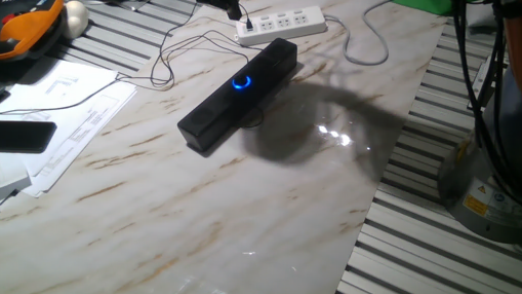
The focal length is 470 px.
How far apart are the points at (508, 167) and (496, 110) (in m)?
0.083
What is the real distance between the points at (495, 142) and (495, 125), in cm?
2.4
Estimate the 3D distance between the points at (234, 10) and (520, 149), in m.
0.508
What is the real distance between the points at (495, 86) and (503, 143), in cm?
8.6
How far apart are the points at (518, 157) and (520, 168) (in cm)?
1.7
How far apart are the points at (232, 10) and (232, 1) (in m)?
0.021
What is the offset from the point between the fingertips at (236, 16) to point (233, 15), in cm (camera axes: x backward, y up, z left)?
2.2, -0.2, 0.3
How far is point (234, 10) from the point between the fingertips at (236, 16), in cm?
2.7
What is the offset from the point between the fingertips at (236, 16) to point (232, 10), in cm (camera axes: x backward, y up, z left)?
2.8, 0.5, 0.4
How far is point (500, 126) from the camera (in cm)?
68.0
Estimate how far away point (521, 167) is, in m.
0.669
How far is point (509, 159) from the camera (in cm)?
67.3
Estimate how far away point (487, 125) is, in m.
0.694
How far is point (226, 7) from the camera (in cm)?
79.5
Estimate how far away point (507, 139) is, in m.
0.673
